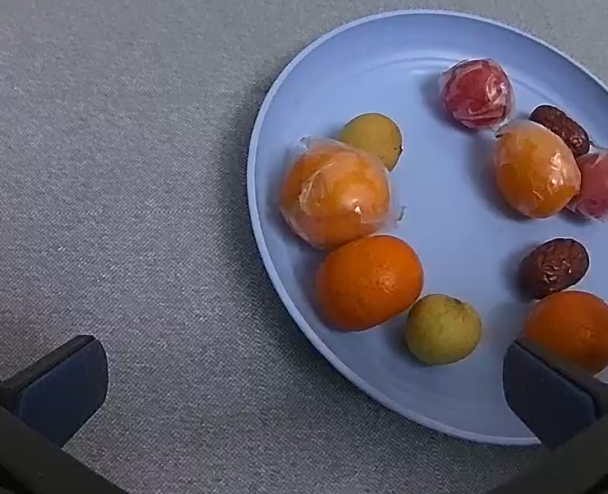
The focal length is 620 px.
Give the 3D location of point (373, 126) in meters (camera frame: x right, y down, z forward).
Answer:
(0.027, -0.047, 0.236)

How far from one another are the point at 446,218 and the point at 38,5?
0.22 m

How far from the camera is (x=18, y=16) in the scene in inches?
10.21

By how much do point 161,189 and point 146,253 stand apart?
2.8cm

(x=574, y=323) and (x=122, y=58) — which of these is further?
(x=122, y=58)

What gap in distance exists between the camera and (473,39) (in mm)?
279

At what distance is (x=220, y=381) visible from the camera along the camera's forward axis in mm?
207

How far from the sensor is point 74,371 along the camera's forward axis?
12.1 cm

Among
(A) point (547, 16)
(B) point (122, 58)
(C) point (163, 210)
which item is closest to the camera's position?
(C) point (163, 210)

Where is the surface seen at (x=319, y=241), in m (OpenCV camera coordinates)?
(0.005, -0.002, 0.212)

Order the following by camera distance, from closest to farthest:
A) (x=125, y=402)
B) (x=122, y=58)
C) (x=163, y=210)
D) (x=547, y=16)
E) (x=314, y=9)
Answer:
1. (x=125, y=402)
2. (x=163, y=210)
3. (x=122, y=58)
4. (x=314, y=9)
5. (x=547, y=16)

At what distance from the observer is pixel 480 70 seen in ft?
0.83

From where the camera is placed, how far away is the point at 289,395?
0.686 ft

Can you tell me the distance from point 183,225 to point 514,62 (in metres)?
0.18

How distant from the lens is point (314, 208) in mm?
208

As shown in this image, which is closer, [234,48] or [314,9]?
[234,48]

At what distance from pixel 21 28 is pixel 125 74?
62 millimetres

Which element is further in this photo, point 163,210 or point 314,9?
point 314,9

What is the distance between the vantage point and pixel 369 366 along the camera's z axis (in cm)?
21.0

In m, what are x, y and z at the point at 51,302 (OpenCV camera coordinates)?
(-0.090, 0.021, 0.207)

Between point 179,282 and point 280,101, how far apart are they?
81 mm

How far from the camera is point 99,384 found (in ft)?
0.43
